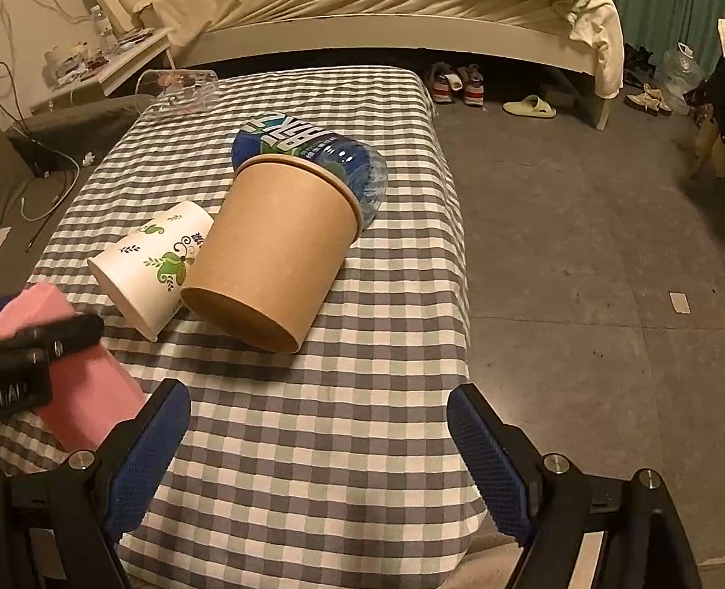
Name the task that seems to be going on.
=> Picking up or sorting items on a cloth-covered surface.
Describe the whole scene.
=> A surface covered with a checkered cloth holds a brown paper container, a white cup with a green design and a blue-labelled plastic bottle, with a pink object held by a gripper at the left. Black gripper fingers with blue pads reach in from the bottom. Behind is a bed with shoes on the grey floor nearby.
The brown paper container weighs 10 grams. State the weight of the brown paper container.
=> 10 grams
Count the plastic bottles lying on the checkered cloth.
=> There is one plastic bottle lying on the checkered cloth.
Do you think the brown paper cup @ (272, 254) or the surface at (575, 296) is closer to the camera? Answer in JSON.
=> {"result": "brown paper cup @ (272, 254)"}
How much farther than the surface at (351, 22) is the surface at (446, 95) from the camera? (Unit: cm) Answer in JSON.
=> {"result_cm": 26.7}
